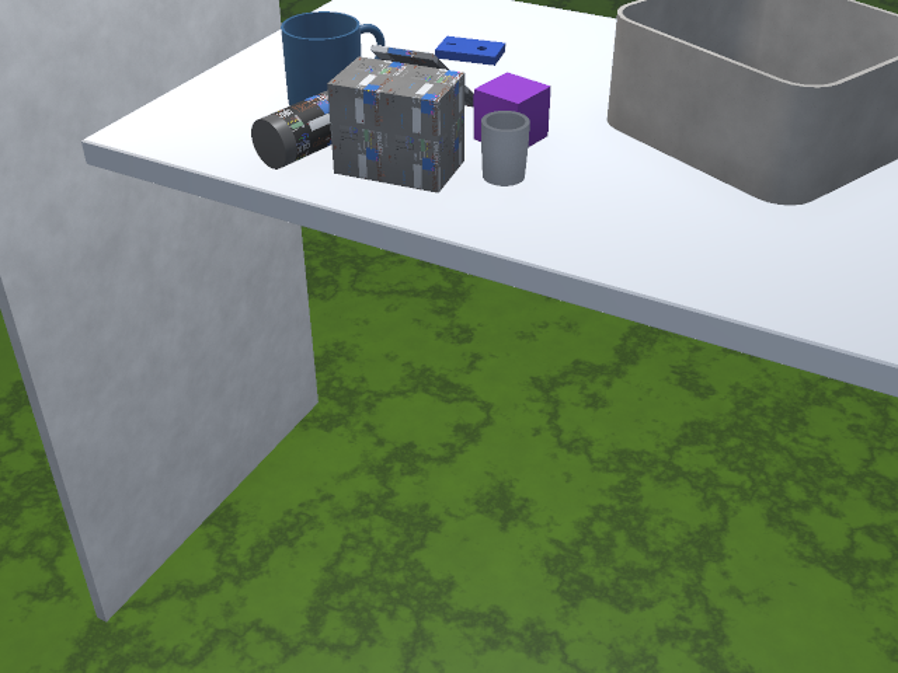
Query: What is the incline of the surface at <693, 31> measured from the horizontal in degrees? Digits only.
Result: 90
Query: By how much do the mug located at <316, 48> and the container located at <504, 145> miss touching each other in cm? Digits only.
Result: 20
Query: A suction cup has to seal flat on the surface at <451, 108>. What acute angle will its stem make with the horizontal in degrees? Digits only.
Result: 0
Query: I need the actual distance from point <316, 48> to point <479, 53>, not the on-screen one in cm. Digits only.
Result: 24
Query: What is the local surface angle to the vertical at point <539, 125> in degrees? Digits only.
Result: 0
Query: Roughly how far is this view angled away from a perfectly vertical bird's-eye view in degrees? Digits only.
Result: 53
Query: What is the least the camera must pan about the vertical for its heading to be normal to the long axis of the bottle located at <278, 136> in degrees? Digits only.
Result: 48
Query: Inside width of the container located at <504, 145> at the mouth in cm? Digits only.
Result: 4
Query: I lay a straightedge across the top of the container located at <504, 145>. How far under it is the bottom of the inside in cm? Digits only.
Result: 5
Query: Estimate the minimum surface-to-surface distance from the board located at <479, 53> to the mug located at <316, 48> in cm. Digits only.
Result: 10
